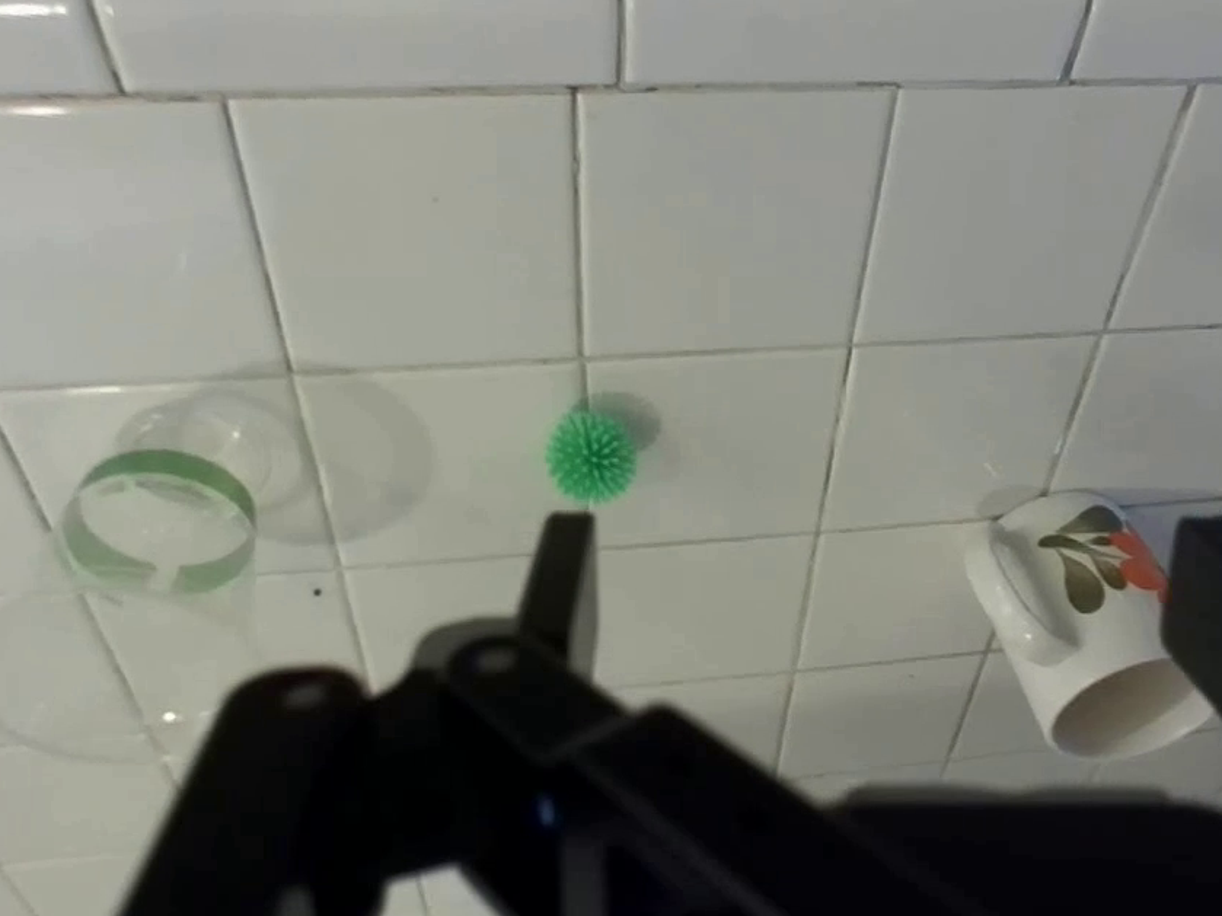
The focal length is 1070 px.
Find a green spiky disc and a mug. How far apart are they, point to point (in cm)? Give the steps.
Green spiky disc: pixel (589, 447), depth ≈ 43.9 cm
Mug: pixel (1068, 578), depth ≈ 48.2 cm
Gap across the image ≈ 22.1 cm
Depth gap = 48.2 - 43.9 = 4.3 cm
Distance = √(gap across the image² + depth gap²) = √(22.1² + 4.3²) = 22.5 cm
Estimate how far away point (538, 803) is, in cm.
9.9
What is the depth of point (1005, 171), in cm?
39.7
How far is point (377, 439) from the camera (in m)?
0.437
